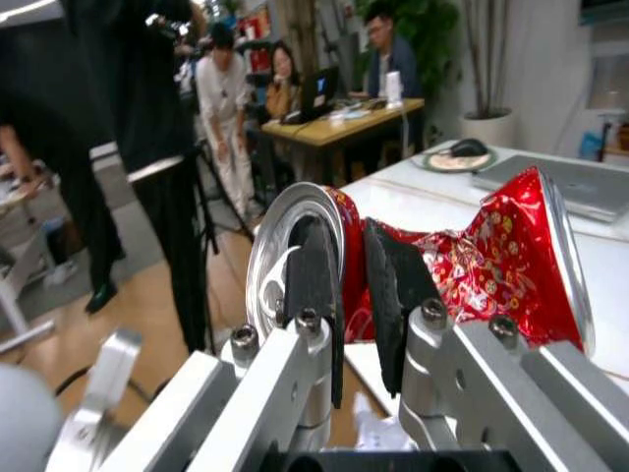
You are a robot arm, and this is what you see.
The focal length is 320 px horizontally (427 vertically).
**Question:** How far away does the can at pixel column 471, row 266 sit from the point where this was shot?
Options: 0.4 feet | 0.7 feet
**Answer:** 0.4 feet

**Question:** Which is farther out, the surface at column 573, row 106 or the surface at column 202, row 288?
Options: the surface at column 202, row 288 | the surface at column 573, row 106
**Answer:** the surface at column 573, row 106

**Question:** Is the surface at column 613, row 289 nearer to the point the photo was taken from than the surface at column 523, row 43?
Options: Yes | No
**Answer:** Yes

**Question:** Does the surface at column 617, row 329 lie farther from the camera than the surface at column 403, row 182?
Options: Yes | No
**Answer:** No

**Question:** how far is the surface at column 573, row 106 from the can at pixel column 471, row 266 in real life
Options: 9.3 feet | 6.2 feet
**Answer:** 9.3 feet

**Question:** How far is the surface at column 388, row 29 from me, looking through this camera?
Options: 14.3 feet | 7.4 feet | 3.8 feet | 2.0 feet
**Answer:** 7.4 feet

